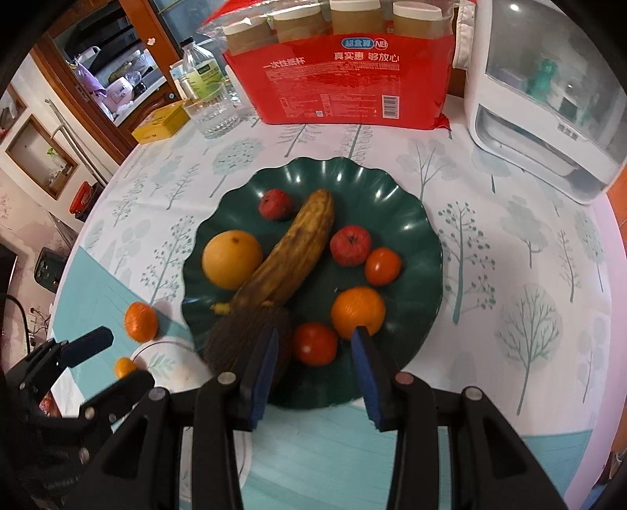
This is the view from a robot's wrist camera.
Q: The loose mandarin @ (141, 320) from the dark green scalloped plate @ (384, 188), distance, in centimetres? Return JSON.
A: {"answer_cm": 28.7}
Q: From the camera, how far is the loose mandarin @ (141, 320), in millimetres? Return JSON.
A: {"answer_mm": 205}
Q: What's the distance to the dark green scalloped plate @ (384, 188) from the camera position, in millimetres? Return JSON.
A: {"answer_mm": 215}
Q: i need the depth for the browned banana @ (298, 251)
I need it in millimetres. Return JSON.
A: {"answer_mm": 186}
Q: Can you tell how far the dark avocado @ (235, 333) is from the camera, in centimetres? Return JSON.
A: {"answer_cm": 14.7}
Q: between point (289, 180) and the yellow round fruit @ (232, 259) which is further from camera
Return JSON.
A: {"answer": "point (289, 180)"}
